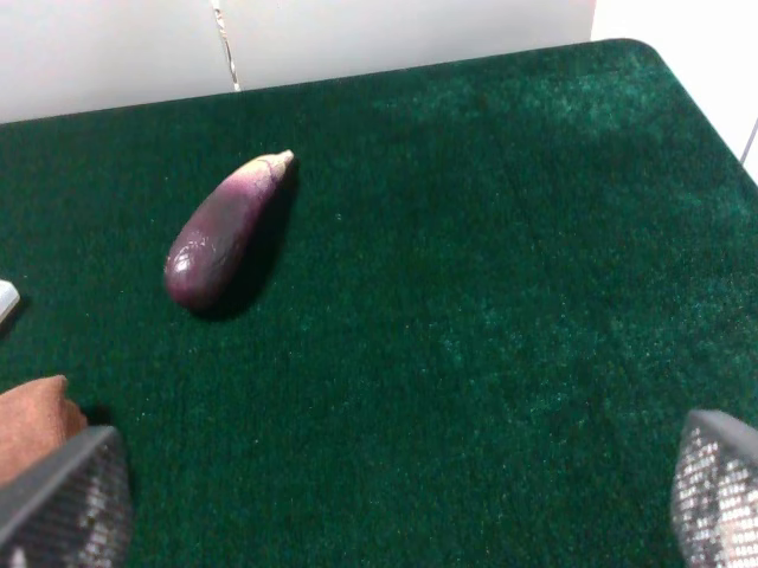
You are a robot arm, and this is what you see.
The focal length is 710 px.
Going by the picture, should the brown cloth located at [40, 419] be shifted right or left to make it more off-centre? Left.
Could the gripper sweep through the whole left half of the photo and hit the part of the brown cloth located at [40, 419]? Yes.
Would shoving the eggplant leftward bring it closer to the middle of the picture? No.
